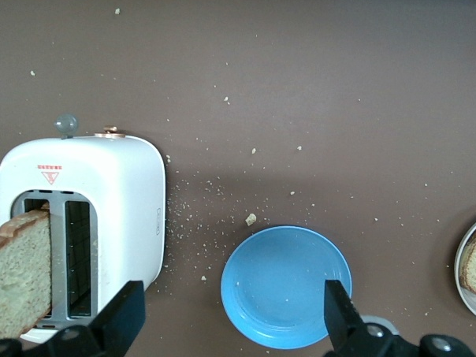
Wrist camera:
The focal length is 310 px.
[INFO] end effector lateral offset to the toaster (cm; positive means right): -14.1
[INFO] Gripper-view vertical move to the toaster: up
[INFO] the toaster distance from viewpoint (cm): 30.3
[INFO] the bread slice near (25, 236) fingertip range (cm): 23.1
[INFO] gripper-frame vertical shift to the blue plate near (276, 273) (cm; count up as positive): -12.4
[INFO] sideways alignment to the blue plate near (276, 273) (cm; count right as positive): +4.3
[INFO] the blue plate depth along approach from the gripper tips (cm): 30.0
